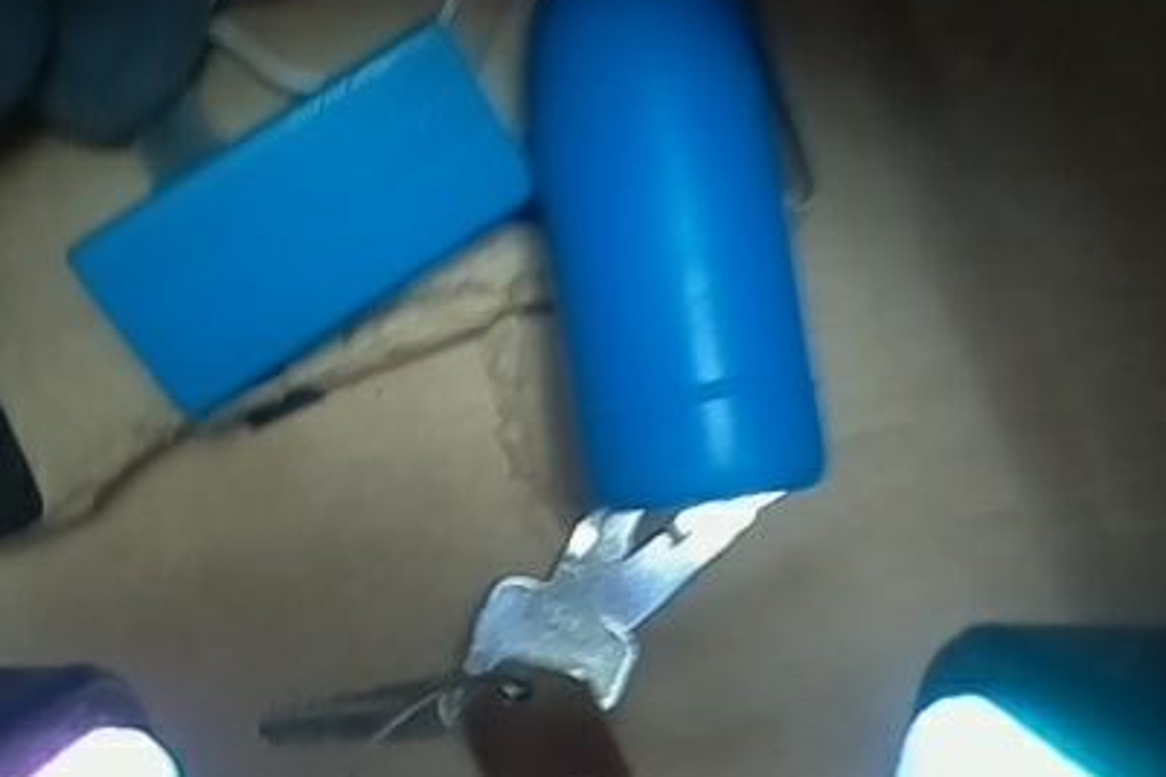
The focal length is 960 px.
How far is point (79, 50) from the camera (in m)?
0.130
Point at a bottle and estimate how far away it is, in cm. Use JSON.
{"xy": [655, 164], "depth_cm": 12.0}
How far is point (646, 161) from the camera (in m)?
0.120
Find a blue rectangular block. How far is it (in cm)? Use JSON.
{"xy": [248, 260], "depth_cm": 13.2}
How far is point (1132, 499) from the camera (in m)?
0.138
